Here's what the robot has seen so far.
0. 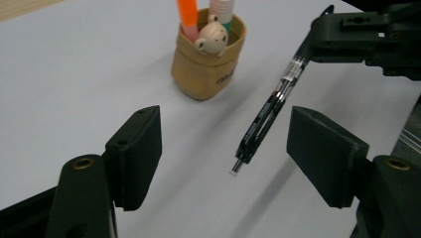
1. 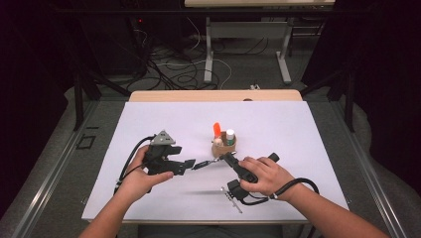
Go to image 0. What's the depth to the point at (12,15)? Looks like 0.338 m.
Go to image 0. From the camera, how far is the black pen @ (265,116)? Roughly 0.145 m from the viewpoint.
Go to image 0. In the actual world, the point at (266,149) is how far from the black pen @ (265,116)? Straight line: 0.116 m.
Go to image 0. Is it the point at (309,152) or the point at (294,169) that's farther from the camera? The more distant is the point at (294,169).
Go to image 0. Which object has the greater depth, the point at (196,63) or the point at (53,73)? That's the point at (53,73).
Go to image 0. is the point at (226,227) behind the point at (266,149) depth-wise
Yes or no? No
